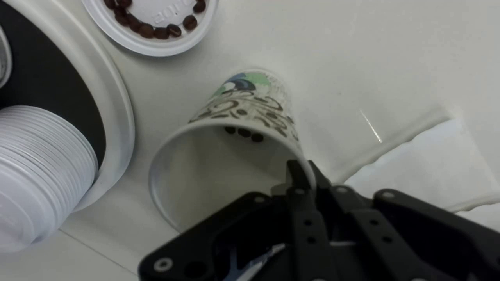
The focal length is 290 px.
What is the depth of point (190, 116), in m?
0.250
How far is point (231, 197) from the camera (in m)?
0.199
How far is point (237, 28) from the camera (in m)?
0.209
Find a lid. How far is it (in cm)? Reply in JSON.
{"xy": [158, 48], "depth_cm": 20.4}
